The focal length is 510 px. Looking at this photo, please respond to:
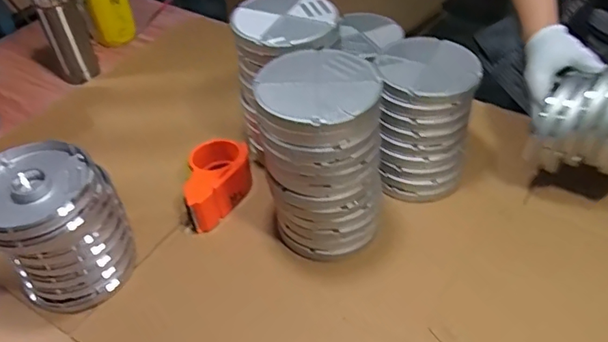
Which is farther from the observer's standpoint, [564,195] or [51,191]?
[564,195]

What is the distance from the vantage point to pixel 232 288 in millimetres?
658

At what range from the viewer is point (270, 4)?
2.249 ft

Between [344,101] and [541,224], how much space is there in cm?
35.3

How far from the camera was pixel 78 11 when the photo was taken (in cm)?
91.7

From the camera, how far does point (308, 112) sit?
515 mm

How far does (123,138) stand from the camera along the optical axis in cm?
85.7

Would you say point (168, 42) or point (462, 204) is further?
point (168, 42)

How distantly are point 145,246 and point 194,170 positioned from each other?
11.9 centimetres

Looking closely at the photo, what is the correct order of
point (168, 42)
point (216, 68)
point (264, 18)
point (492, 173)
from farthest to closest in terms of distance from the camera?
1. point (168, 42)
2. point (216, 68)
3. point (492, 173)
4. point (264, 18)

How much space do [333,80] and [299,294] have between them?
272mm

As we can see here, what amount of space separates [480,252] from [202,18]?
0.821 m

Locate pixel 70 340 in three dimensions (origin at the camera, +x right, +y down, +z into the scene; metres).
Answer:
(-0.274, 0.199, 0.603)

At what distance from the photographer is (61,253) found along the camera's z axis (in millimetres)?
575

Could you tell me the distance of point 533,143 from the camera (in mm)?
654

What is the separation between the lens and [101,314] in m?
0.626

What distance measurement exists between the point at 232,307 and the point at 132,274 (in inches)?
5.34

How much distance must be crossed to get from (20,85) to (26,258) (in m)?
0.511

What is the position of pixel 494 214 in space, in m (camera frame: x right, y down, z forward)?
(0.258, 0.059, 0.698)

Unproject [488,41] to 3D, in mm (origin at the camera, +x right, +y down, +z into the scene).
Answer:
(328, -230, 913)

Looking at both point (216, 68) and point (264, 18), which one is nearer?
point (264, 18)

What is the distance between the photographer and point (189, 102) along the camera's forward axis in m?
0.902

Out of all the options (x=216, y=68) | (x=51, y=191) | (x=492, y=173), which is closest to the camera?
(x=51, y=191)
